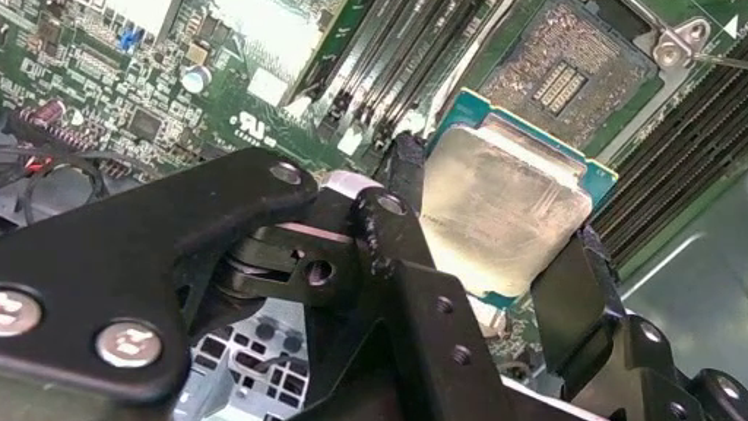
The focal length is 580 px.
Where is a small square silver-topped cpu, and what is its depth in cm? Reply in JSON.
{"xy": [501, 209], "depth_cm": 14.3}
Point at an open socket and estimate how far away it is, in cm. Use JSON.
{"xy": [571, 60], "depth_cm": 22.0}
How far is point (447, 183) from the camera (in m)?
0.140
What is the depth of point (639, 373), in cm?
9.9
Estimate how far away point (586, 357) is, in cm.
12.4
